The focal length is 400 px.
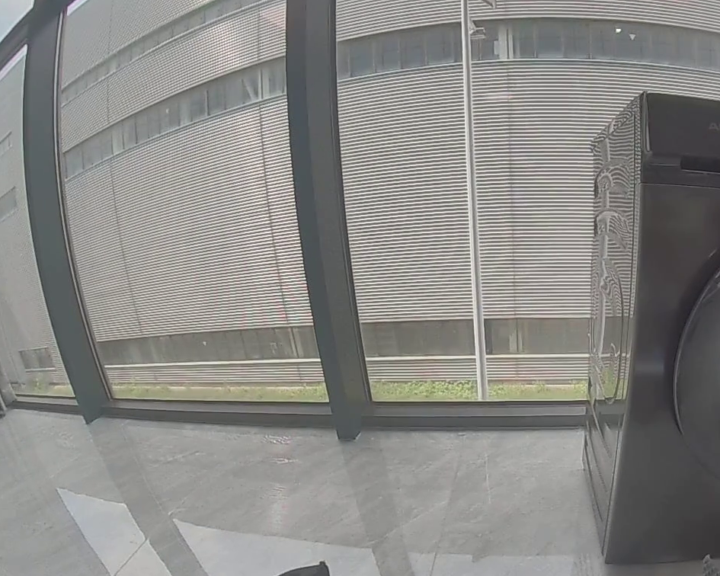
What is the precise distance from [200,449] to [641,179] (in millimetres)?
1530

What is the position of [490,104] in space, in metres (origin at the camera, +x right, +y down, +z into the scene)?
(0.330, -0.528, 1.054)

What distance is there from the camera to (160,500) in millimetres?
1113

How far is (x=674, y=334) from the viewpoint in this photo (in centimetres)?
41.9

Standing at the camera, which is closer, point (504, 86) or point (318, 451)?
point (504, 86)

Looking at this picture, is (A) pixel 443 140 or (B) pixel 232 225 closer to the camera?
(A) pixel 443 140

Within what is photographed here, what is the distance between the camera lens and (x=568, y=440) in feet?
3.233

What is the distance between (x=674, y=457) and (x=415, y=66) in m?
1.183

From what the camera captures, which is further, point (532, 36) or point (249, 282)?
point (249, 282)

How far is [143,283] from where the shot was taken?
1680mm

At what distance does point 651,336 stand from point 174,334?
5.608 feet

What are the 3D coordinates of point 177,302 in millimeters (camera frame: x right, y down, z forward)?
(-734, 39, 1627)

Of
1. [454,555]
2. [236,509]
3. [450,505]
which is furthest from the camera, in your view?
[236,509]

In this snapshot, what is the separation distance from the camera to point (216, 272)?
151.8 cm

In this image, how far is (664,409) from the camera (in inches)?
17.23

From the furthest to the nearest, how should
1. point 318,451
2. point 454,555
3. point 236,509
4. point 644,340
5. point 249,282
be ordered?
1. point 249,282
2. point 318,451
3. point 236,509
4. point 454,555
5. point 644,340

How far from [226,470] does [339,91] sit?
120.6 cm

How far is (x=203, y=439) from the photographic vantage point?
4.815 ft

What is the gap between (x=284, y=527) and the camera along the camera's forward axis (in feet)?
2.939

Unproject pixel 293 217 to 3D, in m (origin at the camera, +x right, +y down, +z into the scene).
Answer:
(-0.216, -0.226, 1.343)

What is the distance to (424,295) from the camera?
1.230 metres

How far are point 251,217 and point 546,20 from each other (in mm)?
1082

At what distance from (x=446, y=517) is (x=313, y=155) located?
0.999 m
